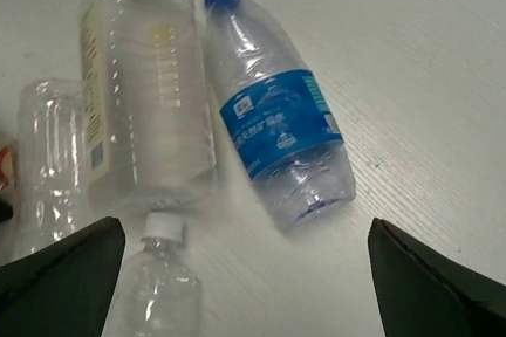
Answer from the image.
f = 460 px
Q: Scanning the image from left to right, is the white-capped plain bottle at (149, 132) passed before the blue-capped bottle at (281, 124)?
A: Yes.
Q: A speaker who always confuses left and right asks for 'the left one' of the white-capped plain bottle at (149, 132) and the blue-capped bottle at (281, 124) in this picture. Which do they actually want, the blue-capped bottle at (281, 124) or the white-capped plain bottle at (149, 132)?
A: The blue-capped bottle.
